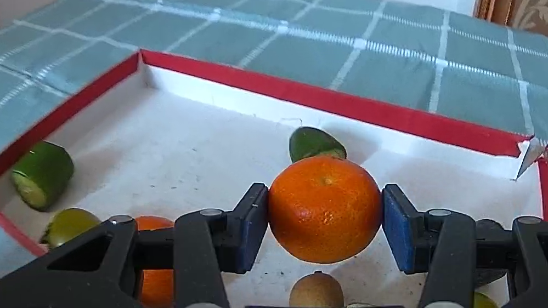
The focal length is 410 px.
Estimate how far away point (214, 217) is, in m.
0.10
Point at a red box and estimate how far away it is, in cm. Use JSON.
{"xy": [329, 95], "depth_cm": 28.2}
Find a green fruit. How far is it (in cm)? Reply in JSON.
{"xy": [71, 223], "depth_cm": 16.4}
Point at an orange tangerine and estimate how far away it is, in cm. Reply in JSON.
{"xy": [325, 210], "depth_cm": 11.8}
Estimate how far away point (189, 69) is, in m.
0.30
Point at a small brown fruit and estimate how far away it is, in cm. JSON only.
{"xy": [316, 292], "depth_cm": 16.1}
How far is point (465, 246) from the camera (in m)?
0.08
